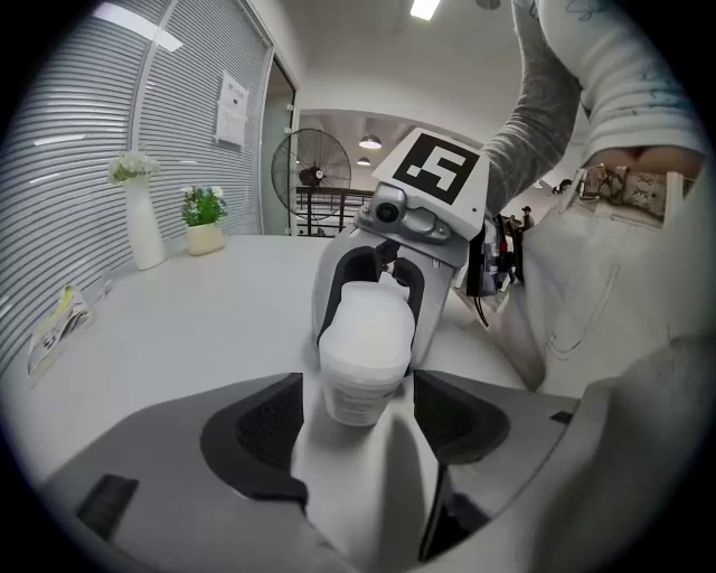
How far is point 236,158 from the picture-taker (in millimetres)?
884

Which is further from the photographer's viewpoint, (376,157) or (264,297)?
(376,157)

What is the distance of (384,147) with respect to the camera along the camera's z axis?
278.1 cm

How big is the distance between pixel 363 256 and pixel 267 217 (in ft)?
8.540

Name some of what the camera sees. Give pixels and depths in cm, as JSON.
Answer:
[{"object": "container", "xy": [364, 347], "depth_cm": 7.8}]

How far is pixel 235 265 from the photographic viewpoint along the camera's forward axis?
31.0 centimetres

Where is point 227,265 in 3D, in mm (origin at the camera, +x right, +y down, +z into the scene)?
(-285, -48, 308)

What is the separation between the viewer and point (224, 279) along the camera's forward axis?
0.260m

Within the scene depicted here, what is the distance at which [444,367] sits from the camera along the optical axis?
0.150m

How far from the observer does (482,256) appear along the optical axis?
155mm

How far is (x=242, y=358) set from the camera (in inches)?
5.42

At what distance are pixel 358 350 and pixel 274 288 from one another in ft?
0.728

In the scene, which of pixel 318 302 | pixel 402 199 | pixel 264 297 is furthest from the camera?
pixel 264 297

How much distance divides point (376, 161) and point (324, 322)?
3.866 meters

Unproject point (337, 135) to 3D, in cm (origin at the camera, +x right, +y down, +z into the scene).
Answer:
(-42.1, -291.0, 255.0)

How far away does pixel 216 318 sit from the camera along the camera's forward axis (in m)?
0.176

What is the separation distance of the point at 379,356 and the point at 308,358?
101 millimetres

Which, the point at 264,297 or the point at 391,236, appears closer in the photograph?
the point at 391,236
